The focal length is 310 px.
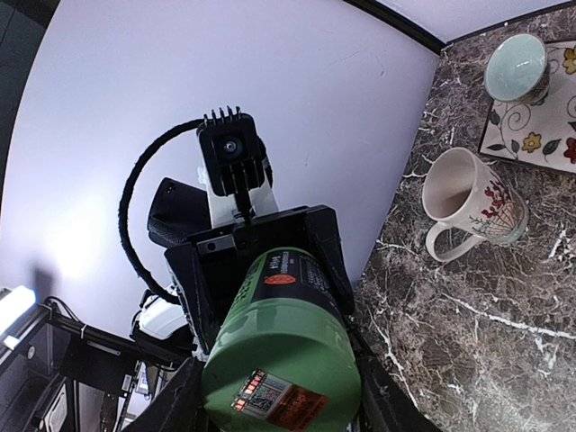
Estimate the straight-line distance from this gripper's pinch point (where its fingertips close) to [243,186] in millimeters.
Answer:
130

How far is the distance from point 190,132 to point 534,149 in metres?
0.628

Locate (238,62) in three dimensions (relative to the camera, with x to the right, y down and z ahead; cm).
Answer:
(-9.0, -33.5, 61.1)

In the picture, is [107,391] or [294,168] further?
[107,391]

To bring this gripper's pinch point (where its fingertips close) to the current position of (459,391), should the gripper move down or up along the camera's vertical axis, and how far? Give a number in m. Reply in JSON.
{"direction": "down", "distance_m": 0.190}

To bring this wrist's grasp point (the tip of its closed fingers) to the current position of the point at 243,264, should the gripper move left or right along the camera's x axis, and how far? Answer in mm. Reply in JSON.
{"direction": "left", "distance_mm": 25}

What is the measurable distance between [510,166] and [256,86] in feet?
1.698

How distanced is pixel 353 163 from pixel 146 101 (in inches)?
19.21

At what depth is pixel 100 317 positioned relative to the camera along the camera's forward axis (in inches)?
26.82

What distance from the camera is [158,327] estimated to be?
0.434m

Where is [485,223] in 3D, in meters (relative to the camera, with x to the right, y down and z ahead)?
(0.242, 0.008, 0.307)

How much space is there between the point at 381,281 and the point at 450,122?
1.181 ft

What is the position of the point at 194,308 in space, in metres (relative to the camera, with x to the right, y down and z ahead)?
(-0.044, 0.047, 0.151)

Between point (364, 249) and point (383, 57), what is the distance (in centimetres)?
48.1

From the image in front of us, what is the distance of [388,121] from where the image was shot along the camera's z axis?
0.688 metres

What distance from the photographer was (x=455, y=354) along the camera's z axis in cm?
36.8

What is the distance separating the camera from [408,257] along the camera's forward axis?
56.0 centimetres

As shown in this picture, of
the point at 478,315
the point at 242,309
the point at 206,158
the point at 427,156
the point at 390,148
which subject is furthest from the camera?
the point at 390,148

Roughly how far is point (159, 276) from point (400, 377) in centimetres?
55.9

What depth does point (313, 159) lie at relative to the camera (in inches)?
26.87

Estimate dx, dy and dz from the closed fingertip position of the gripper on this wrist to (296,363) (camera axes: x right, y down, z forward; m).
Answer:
(0.004, -0.011, -0.014)

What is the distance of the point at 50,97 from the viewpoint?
0.548 meters

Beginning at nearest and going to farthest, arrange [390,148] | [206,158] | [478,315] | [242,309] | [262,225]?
[242,309] → [206,158] → [262,225] → [478,315] → [390,148]

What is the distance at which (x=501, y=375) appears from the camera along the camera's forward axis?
0.280 meters

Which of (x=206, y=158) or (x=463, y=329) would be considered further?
(x=463, y=329)

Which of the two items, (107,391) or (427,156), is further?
(107,391)

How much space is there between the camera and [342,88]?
0.658 meters
